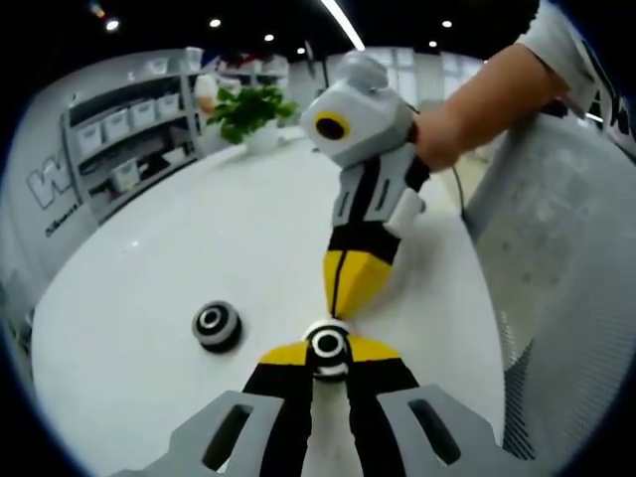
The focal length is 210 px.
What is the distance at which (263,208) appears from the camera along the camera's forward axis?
332mm

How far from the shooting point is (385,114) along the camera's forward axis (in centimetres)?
11.9

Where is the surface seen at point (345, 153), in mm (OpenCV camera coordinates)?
(17, -74, 162)

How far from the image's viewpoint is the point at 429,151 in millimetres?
159

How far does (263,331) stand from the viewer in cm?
15.4

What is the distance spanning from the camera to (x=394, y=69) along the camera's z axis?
3443 millimetres

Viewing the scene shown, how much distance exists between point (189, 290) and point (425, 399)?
235mm

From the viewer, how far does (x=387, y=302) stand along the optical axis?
164mm

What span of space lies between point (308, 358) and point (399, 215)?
99mm

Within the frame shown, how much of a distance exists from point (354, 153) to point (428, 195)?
210mm

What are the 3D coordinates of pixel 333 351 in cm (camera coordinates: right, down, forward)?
(0.5, 6.6, 11.8)

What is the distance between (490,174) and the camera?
0.207 meters

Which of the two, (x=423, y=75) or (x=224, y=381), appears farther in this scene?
(x=423, y=75)

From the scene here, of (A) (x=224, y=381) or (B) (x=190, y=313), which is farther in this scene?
(B) (x=190, y=313)

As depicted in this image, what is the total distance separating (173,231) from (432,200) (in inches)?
17.86

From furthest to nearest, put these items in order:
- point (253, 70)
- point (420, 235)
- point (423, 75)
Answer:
point (423, 75) > point (253, 70) > point (420, 235)

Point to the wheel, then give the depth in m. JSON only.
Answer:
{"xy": [328, 344], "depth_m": 0.123}

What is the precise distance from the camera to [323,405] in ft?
0.340
